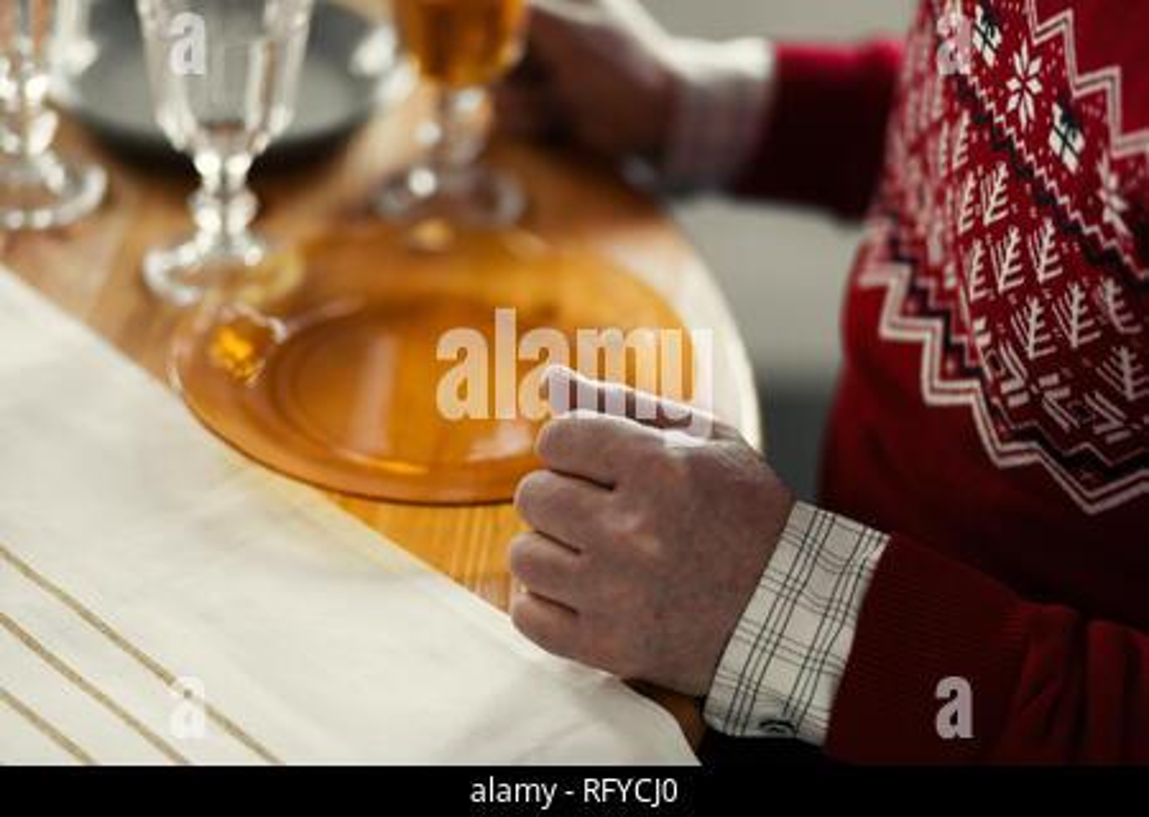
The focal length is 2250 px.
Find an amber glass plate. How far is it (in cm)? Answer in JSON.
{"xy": [414, 358], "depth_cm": 104.9}
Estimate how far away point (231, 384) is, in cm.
101.7
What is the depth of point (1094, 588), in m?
0.994
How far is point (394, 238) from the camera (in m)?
1.137
